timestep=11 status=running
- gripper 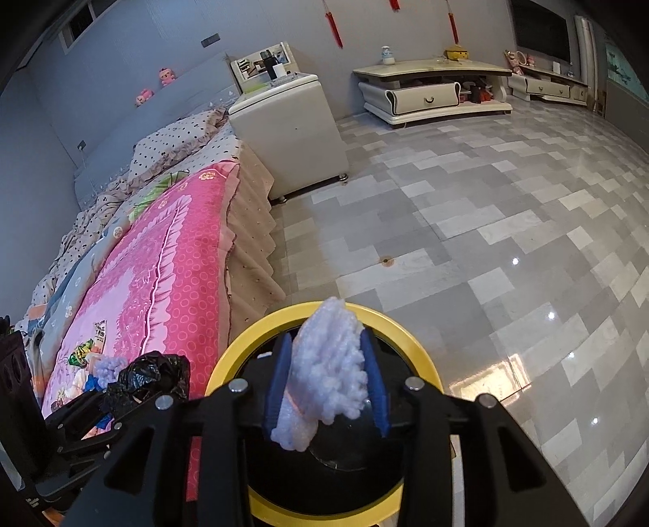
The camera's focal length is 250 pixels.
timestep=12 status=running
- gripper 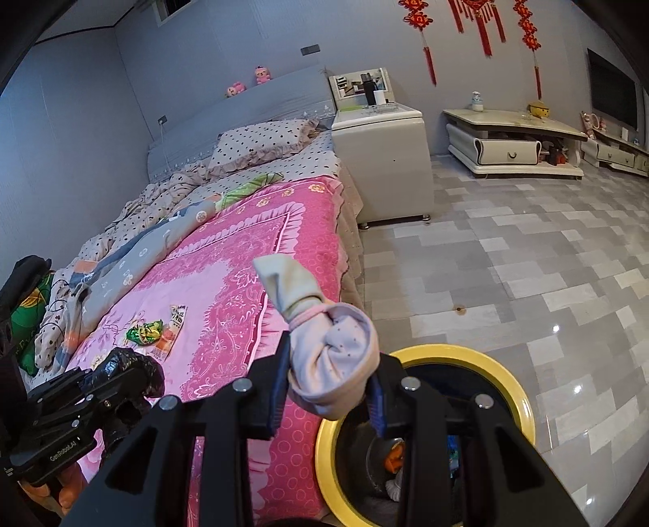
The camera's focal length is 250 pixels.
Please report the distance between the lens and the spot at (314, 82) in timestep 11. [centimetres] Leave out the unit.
88.5
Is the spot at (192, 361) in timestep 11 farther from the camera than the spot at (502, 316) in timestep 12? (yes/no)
No.
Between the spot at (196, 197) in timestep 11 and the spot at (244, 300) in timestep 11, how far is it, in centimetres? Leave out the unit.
28.4
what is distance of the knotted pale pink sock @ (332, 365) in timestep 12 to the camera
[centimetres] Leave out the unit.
8.9
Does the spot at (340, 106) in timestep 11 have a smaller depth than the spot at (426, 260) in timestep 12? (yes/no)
No.
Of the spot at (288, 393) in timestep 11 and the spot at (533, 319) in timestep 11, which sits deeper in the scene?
spot at (533, 319) in timestep 11
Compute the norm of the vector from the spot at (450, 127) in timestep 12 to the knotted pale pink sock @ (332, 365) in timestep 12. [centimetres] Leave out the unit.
238.8
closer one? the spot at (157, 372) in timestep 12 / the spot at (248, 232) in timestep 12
spot at (157, 372) in timestep 12
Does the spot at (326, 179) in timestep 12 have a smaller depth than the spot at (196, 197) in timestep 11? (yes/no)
No.
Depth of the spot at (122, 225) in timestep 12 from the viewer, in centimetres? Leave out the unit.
138.2
